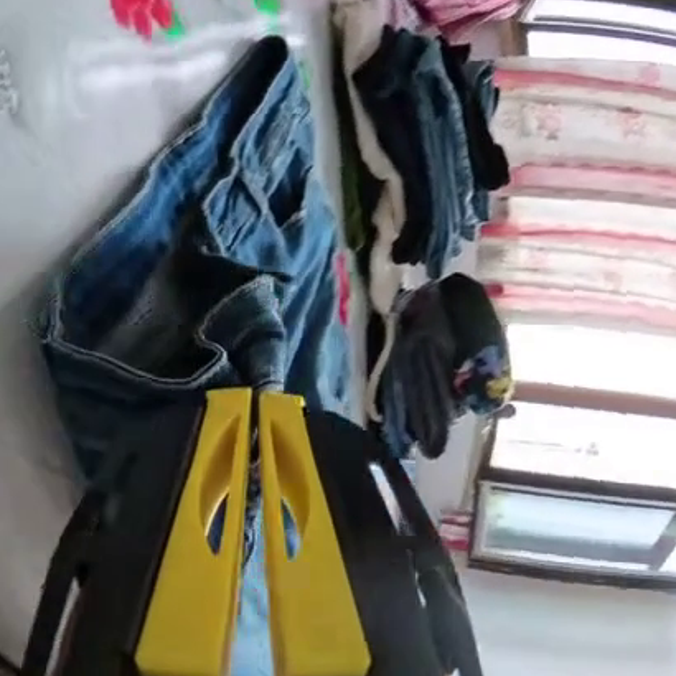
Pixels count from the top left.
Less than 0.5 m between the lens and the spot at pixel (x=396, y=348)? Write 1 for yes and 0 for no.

0

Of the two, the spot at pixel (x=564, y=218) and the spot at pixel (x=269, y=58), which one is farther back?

The spot at pixel (x=564, y=218)

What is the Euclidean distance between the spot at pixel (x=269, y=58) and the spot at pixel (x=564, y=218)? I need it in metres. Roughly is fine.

1.9 m

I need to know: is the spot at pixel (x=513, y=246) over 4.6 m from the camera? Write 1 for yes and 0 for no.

0

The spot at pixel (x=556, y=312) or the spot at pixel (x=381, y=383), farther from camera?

The spot at pixel (x=556, y=312)

